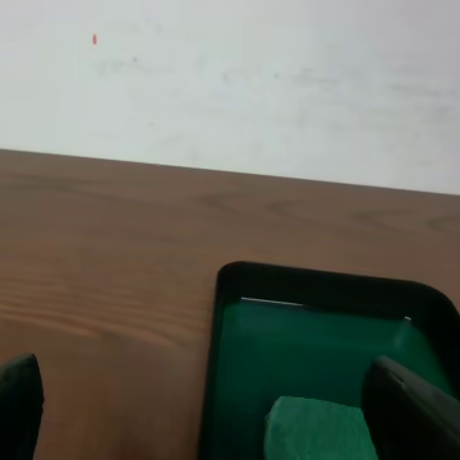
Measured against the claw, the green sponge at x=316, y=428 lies right.
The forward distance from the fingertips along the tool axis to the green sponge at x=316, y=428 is 91 mm.
